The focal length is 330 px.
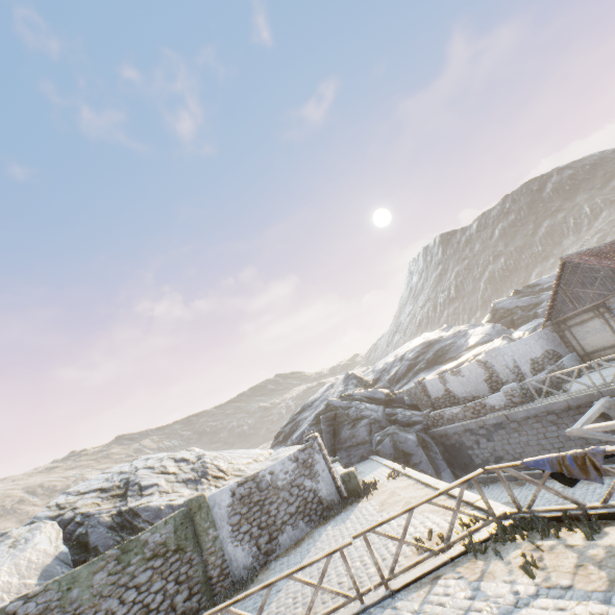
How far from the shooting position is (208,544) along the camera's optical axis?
11.2 metres

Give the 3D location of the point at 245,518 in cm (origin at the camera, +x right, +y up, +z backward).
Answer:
(-233, -796, -1232)

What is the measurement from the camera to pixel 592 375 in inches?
675

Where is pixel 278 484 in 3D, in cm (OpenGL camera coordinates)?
(-120, -738, -1367)

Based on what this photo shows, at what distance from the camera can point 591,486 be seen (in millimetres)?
14047

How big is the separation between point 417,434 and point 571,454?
1675 centimetres

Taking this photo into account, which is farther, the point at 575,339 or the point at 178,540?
the point at 575,339

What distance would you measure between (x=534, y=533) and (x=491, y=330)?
29.1 m

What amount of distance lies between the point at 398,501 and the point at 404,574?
499 centimetres

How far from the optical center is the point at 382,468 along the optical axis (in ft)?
59.5

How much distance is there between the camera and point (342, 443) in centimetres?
2459

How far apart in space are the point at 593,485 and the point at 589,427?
14.9 ft

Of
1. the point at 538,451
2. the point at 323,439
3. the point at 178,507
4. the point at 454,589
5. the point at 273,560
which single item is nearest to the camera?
the point at 454,589

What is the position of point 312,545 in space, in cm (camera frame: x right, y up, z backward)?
(16, -851, -1171)

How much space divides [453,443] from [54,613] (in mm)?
20109

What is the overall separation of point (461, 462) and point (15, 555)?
21.6 m

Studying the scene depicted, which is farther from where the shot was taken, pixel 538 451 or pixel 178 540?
pixel 538 451

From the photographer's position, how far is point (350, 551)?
387 inches

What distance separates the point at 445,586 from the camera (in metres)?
6.49

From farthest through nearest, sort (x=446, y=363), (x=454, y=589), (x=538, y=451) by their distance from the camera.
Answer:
(x=446, y=363)
(x=538, y=451)
(x=454, y=589)

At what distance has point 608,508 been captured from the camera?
20.9ft

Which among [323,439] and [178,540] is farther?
[323,439]

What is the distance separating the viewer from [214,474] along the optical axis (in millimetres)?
19264
